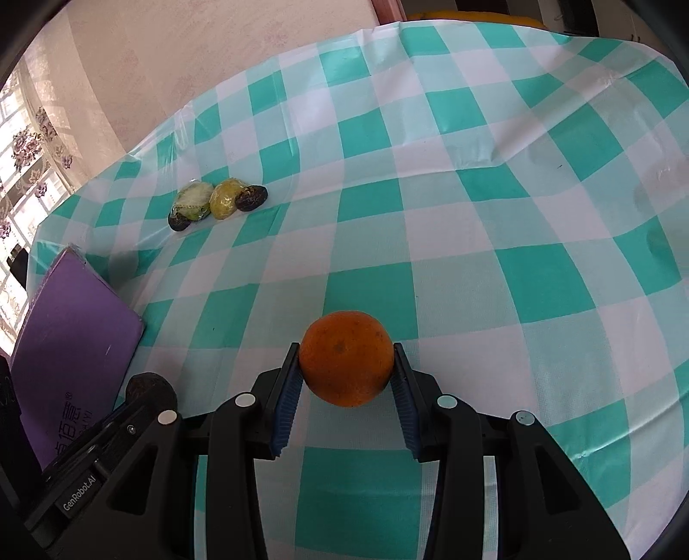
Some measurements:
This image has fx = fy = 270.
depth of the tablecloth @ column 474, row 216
178 millimeters
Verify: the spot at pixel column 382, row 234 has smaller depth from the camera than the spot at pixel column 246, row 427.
nope
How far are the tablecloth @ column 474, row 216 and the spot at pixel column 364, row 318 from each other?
129 millimeters
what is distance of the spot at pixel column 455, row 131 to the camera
233 millimeters
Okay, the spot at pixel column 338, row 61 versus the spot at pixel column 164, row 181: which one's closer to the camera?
the spot at pixel column 338, row 61
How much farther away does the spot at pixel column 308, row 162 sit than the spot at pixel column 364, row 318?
188 millimeters
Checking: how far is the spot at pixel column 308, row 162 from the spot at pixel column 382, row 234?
170 millimeters
